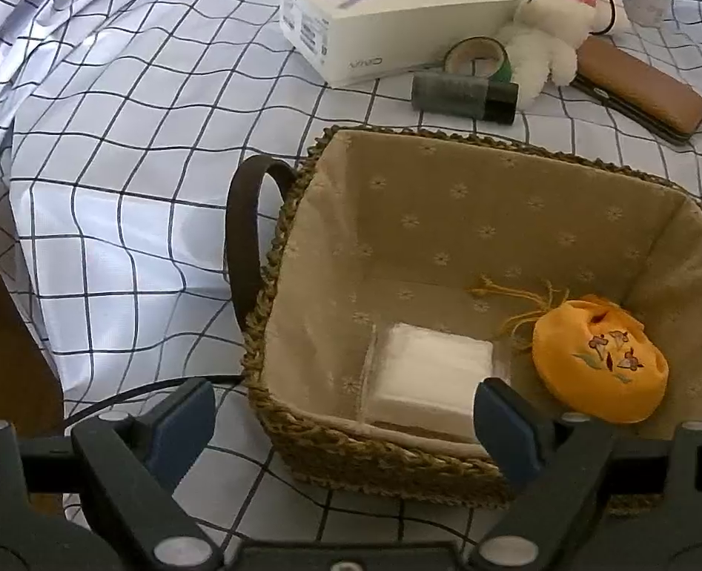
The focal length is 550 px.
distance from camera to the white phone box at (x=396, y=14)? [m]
0.332
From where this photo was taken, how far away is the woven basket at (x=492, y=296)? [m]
0.326
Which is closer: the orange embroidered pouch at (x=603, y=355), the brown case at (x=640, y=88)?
orange embroidered pouch
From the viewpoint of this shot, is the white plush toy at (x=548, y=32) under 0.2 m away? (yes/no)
No
